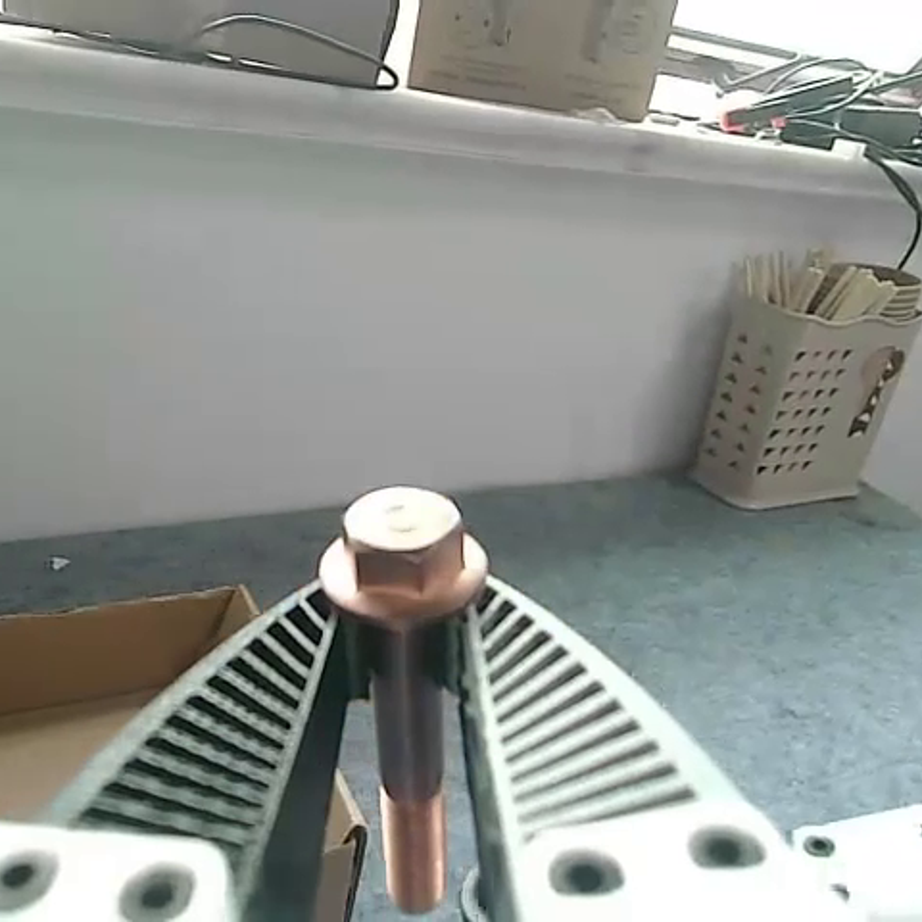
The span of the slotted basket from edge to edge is 14.0 centimetres.
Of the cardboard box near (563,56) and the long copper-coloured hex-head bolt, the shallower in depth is the long copper-coloured hex-head bolt.
